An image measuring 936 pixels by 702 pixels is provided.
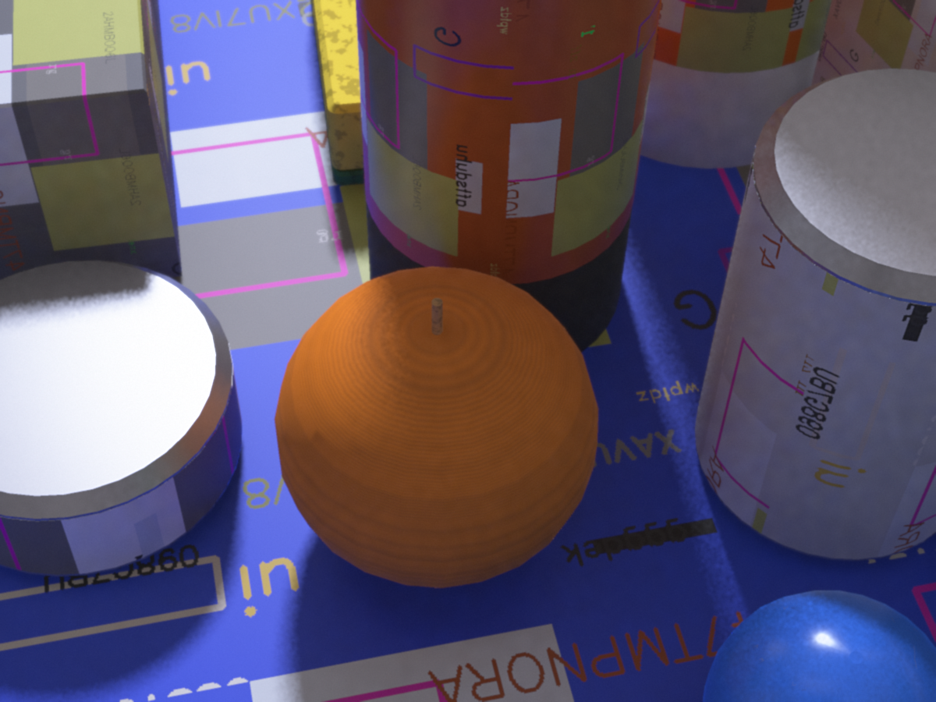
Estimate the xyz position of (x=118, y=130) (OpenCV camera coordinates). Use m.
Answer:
(-0.095, -0.060, 0.415)

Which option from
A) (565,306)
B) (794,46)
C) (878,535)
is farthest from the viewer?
(794,46)

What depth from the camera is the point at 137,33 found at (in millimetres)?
420

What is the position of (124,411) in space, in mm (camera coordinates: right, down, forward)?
(-87, 15, 388)

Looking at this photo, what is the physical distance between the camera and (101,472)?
376 mm

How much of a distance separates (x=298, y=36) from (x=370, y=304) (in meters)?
0.201

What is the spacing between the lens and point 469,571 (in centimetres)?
36.3

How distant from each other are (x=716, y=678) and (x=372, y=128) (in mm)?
162

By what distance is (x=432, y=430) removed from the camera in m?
0.344

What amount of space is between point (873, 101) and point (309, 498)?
0.161 m

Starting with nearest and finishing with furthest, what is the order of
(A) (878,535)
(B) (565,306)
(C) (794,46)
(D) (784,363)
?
(D) (784,363)
(A) (878,535)
(B) (565,306)
(C) (794,46)

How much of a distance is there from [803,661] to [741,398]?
7.6 centimetres

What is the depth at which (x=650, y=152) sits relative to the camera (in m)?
0.498

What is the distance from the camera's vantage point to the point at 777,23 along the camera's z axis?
0.453 m

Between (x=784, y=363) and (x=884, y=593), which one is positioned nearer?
(x=784, y=363)

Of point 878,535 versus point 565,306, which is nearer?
point 878,535

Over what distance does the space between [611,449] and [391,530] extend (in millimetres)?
94

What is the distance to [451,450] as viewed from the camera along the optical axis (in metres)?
0.345

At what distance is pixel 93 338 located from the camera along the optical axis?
1.321ft

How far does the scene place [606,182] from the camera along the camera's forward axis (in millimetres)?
395

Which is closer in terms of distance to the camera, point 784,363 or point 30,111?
point 784,363

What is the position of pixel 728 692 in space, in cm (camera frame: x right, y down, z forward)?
(5.7, 7.4, 33.4)

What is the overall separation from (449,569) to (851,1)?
0.205 metres
